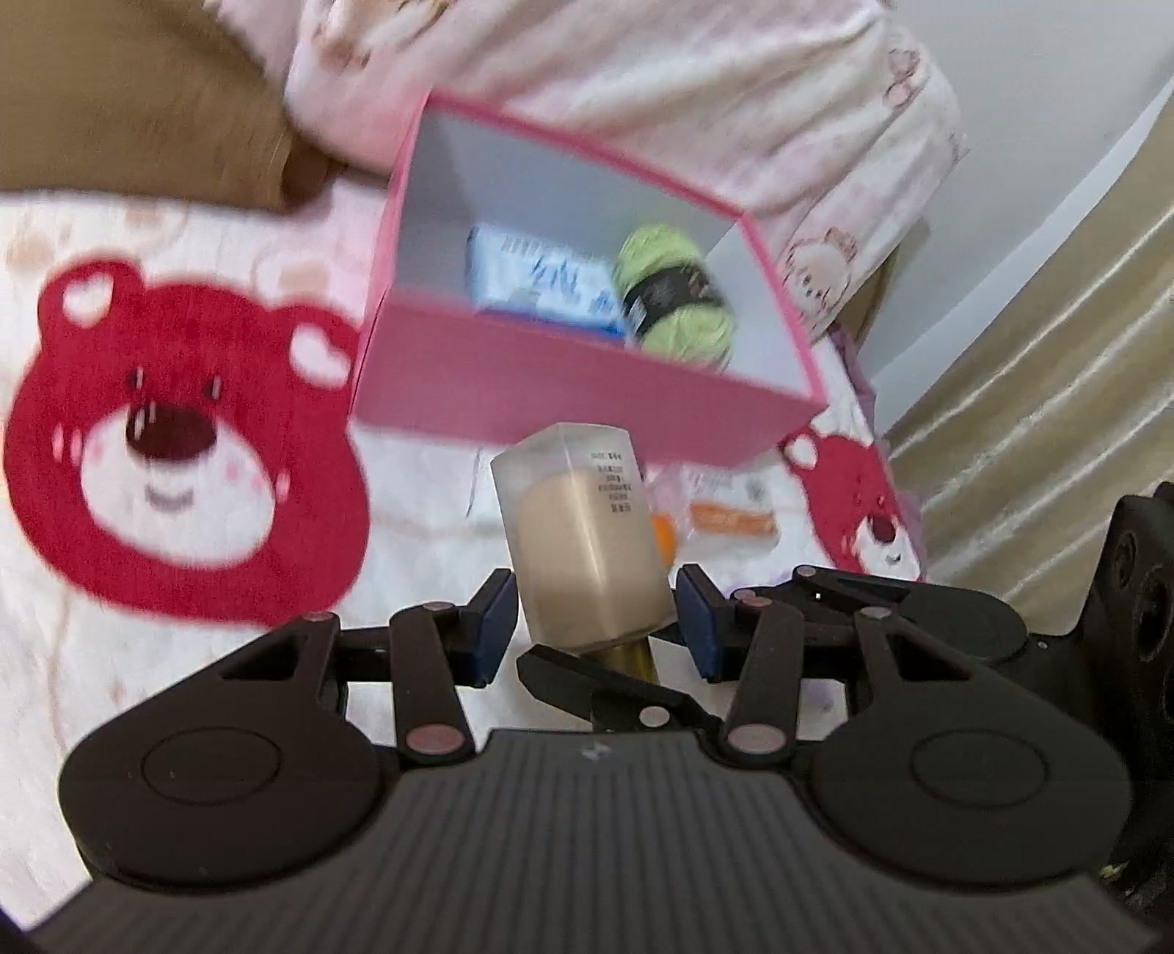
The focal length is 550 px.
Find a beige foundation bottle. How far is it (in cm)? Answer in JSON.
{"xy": [580, 544], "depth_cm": 15.1}
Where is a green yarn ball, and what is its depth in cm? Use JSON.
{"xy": [682, 315], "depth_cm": 38.8}
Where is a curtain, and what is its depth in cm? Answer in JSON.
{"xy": [1043, 353], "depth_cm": 59.7}
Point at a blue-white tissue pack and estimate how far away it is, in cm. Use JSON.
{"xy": [544, 287], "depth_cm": 39.0}
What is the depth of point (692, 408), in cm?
31.6
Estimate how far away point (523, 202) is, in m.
0.393
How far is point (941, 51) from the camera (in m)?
0.471
